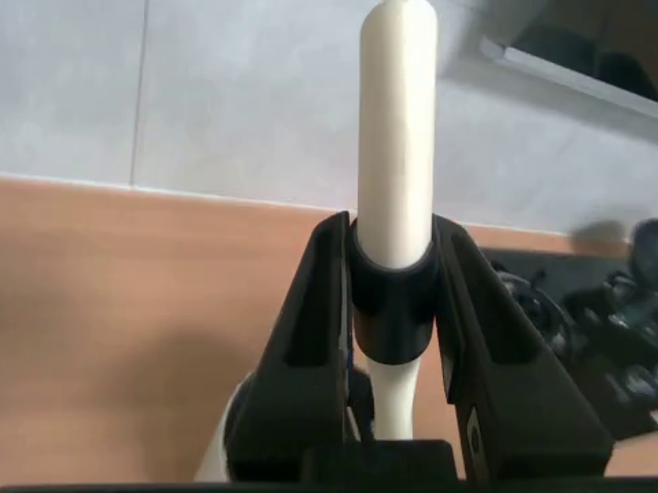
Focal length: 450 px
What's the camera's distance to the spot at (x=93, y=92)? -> 23.3 inches
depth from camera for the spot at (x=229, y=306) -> 24.3 inches
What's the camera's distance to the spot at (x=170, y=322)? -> 22.2 inches
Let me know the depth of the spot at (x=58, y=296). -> 21.2 inches
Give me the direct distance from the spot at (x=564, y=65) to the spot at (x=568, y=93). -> 6.3 inches
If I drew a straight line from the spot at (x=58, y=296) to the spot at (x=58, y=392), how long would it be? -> 5.0 inches
